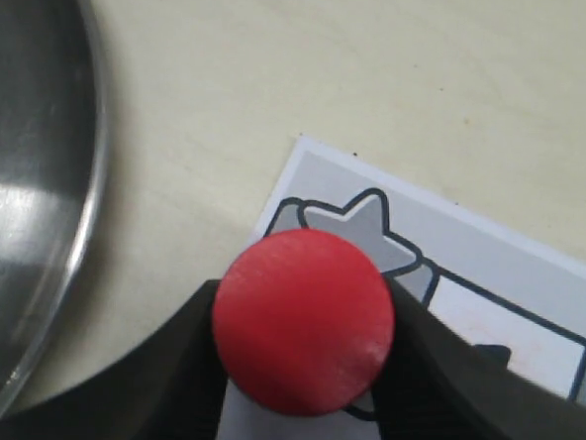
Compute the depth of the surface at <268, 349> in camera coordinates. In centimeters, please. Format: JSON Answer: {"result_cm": 9}
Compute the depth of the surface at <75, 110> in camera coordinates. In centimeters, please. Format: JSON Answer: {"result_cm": 15}
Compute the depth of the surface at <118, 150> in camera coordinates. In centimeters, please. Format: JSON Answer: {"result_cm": 16}
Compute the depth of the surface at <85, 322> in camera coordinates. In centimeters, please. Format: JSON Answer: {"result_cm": 15}
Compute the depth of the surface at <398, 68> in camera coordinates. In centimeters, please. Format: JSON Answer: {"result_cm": 17}
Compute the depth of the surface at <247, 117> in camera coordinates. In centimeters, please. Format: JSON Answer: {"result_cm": 16}
